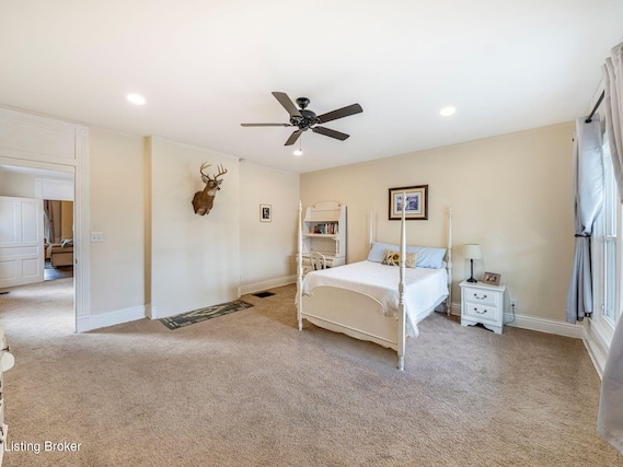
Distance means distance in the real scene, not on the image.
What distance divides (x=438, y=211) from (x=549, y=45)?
8.35 ft

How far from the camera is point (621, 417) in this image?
49.9 inches

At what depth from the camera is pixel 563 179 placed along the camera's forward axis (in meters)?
3.18

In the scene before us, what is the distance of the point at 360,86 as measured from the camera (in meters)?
2.37

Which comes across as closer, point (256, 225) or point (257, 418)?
point (257, 418)

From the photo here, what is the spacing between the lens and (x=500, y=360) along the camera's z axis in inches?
103

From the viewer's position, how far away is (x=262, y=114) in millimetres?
2889

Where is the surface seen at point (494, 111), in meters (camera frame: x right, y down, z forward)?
(1.97, -1.32, 2.84)

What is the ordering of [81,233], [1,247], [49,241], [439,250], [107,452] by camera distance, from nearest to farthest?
[107,452] → [81,233] → [439,250] → [1,247] → [49,241]

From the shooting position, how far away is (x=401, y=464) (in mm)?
1506

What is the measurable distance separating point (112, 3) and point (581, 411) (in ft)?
13.3

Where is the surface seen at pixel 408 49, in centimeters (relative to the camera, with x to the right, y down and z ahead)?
(69, -131, 188)

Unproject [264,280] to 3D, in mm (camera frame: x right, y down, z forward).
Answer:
(-988, 986, 5513)

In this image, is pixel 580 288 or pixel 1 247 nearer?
pixel 580 288

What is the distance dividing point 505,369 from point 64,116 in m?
5.35

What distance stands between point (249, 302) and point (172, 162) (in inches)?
99.2

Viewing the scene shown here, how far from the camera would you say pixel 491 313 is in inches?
130

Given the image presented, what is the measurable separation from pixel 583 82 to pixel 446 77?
4.07 ft

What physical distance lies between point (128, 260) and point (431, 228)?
14.8 ft

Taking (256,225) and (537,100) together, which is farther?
(256,225)

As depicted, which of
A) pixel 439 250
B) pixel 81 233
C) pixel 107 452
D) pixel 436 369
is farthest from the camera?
pixel 439 250

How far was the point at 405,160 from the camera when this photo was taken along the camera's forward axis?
176 inches

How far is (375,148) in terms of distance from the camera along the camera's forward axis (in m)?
4.17
